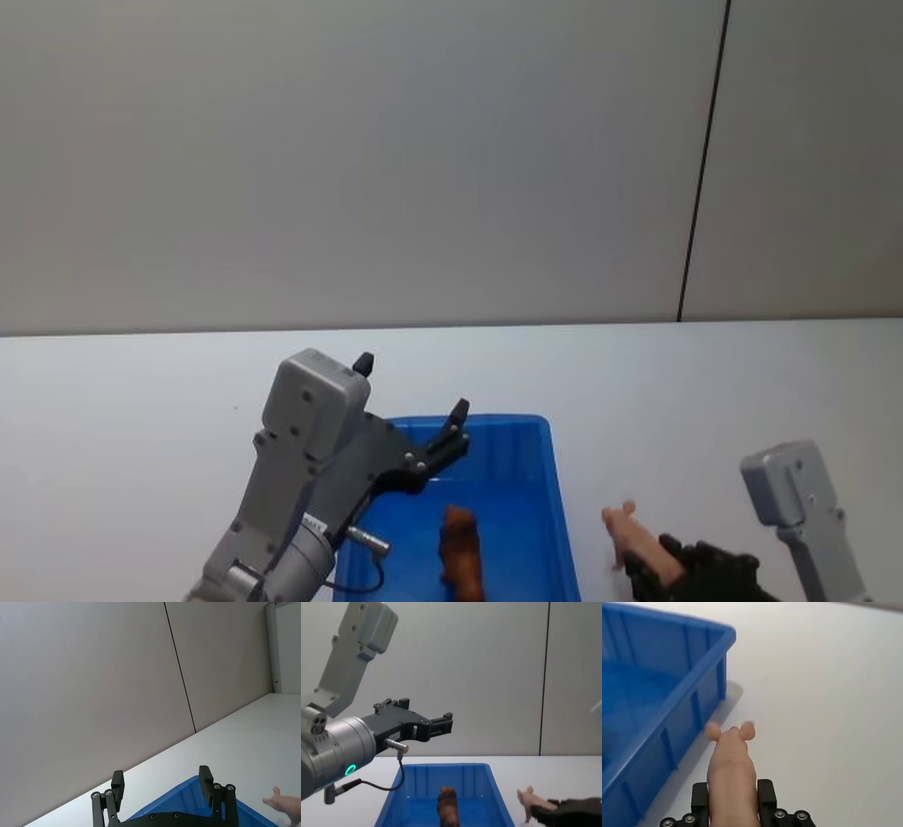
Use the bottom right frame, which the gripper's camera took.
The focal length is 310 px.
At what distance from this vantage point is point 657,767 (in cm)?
22.1

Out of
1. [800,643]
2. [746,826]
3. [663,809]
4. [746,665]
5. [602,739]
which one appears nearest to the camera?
[746,826]

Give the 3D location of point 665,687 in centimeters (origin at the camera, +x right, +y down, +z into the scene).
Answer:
(-9.3, -2.9, 32.7)

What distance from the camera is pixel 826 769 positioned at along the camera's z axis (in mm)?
263

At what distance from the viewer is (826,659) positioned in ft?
1.229

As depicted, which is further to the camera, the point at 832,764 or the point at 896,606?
the point at 896,606

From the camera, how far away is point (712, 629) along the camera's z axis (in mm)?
283

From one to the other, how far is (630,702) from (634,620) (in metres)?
0.084

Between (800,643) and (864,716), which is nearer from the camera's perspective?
(864,716)

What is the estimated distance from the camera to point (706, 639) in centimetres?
29.1

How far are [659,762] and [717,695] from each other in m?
0.105

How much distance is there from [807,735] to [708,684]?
101mm

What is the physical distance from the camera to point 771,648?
38.9cm

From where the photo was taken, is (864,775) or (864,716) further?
(864,716)

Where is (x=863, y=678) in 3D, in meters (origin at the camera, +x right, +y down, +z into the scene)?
(0.119, -0.039, 0.350)

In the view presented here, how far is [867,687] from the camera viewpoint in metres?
0.339

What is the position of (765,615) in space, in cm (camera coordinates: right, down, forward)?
(1.7, -14.3, 44.9)

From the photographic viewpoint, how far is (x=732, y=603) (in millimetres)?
477

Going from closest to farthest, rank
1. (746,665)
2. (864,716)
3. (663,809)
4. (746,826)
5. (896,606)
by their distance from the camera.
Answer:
(746,826) → (663,809) → (864,716) → (746,665) → (896,606)

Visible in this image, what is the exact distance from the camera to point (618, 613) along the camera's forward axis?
30.8 cm

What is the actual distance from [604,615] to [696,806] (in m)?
0.260

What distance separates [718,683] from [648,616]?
98 mm

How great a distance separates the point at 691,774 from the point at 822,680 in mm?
178
